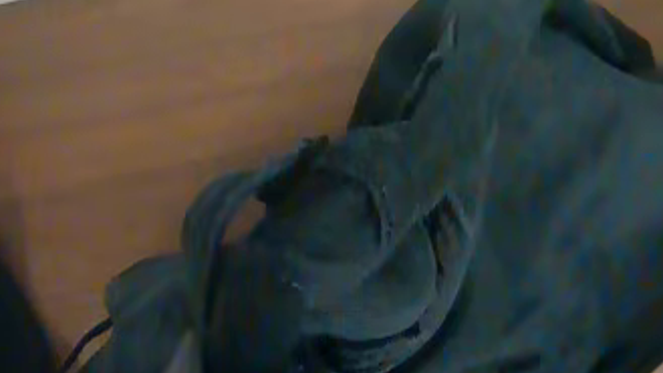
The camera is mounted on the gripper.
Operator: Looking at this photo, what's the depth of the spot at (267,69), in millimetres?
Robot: The spot at (267,69) appears at a camera distance of 450 mm.
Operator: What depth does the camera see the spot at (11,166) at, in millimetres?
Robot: The distance between the lens and the spot at (11,166) is 439 mm.
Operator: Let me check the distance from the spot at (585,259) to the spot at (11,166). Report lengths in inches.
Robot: Going straight from the spot at (585,259) to the spot at (11,166) covers 15 in.
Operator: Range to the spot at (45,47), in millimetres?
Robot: The estimated depth of the spot at (45,47) from the camera is 454 mm.
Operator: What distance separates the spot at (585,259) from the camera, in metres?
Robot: The distance from the camera to the spot at (585,259) is 0.39 m.
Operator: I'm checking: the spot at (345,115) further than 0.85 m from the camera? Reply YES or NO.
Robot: NO
